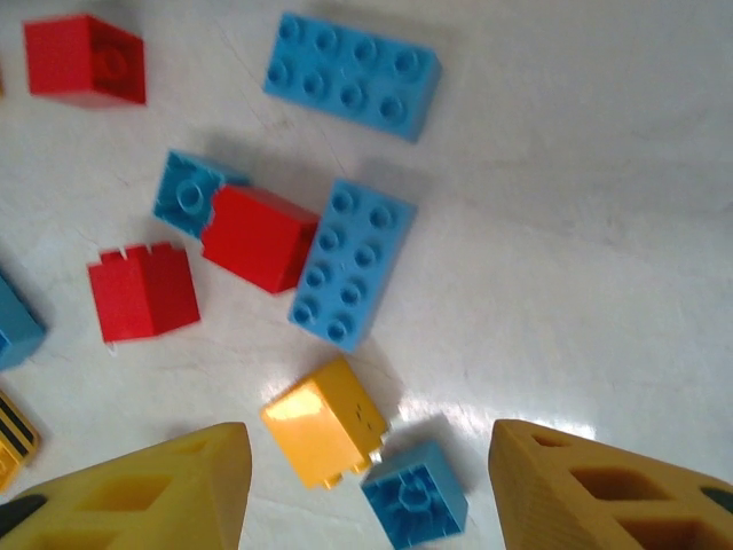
the oblong blue brick located at [352, 264] ↔ the orange brick located at [323, 423] distance	64 millimeters
depth to the oblong blue brick located at [352, 264]	177 millimeters
depth at point [123, 91]	209 millimeters
the orange brick located at [323, 423] depth	178 millimeters
